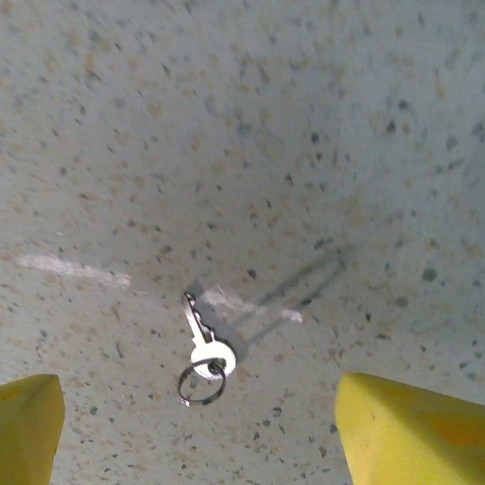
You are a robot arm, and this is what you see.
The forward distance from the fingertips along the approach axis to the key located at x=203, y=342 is 0.03 metres.
